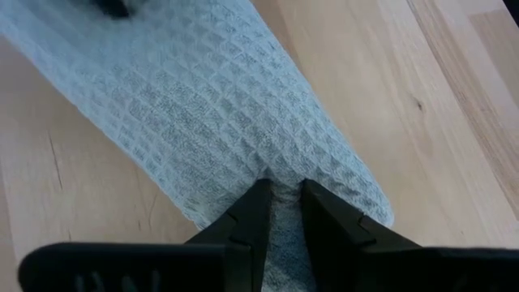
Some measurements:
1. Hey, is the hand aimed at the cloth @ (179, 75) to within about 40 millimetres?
no
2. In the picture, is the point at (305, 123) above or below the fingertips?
above
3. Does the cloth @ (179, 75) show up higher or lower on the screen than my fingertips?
higher
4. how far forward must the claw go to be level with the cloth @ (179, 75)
0.7 centimetres
